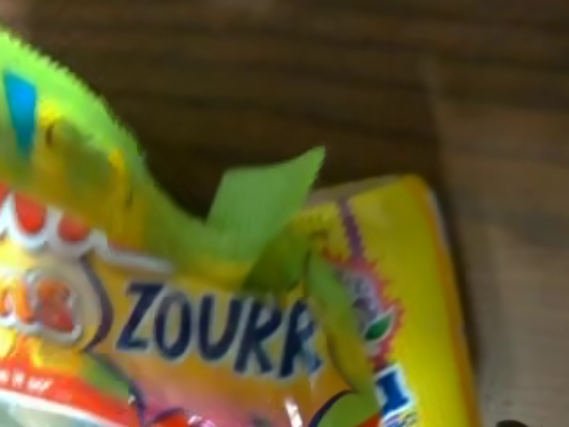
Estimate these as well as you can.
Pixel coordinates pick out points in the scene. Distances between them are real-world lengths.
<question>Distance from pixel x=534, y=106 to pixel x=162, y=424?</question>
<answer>127 millimeters.</answer>
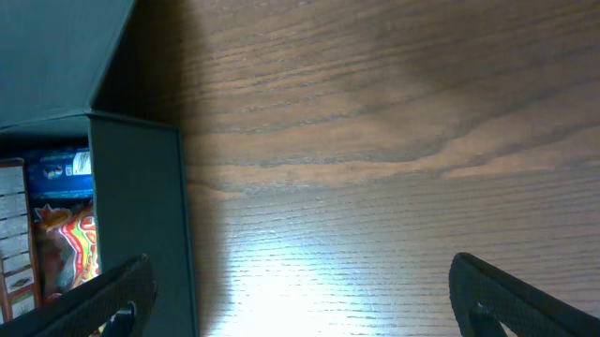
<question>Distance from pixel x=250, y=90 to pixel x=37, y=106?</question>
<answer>132 millimeters.</answer>
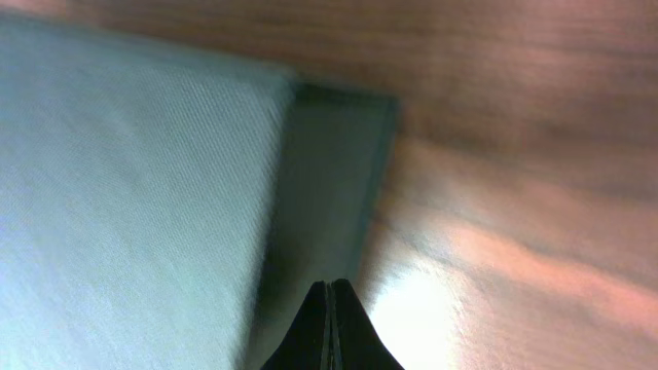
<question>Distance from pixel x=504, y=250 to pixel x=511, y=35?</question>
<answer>78 millimeters.</answer>
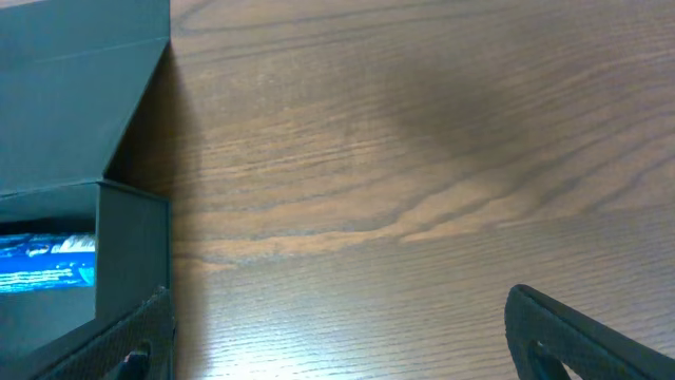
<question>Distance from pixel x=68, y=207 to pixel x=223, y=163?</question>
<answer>126 millimeters.</answer>
